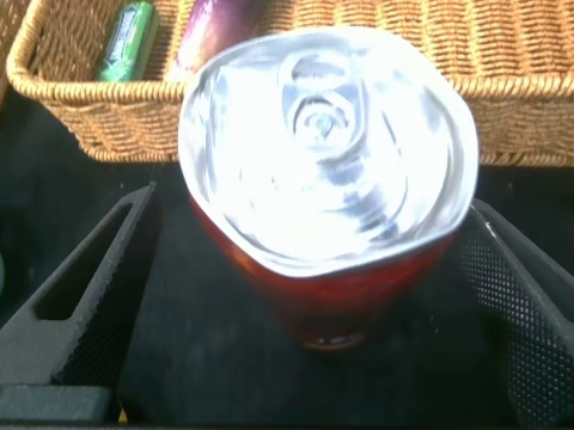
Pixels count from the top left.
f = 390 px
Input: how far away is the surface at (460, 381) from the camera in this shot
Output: 7.1 in
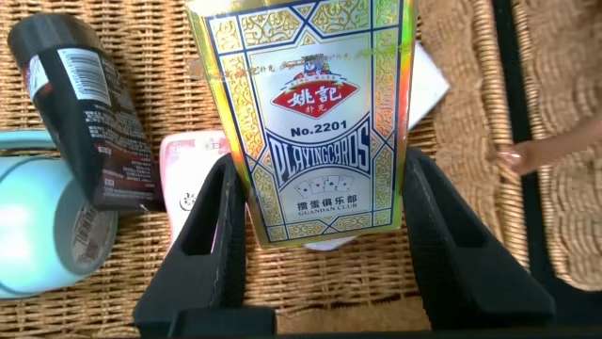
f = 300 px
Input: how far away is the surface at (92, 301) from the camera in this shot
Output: 8.0 in
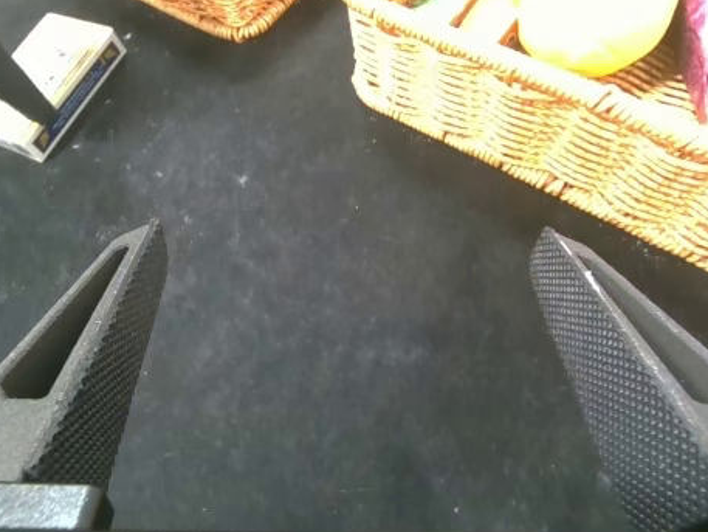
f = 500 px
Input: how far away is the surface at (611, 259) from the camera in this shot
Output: 8.9 in
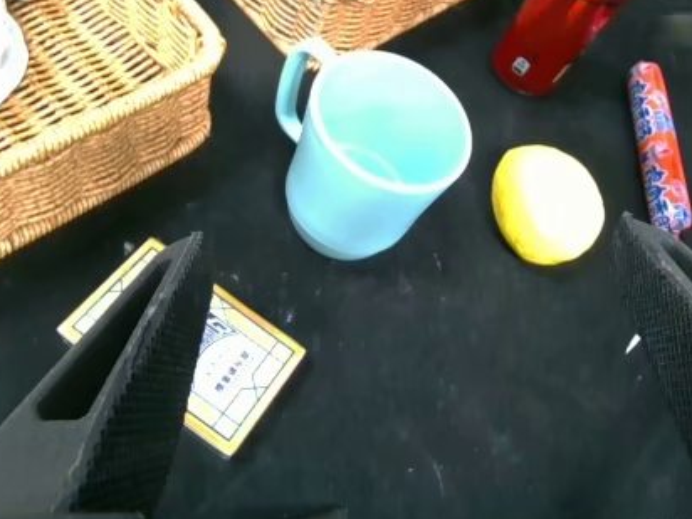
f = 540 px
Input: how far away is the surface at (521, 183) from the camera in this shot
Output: 13.0 in
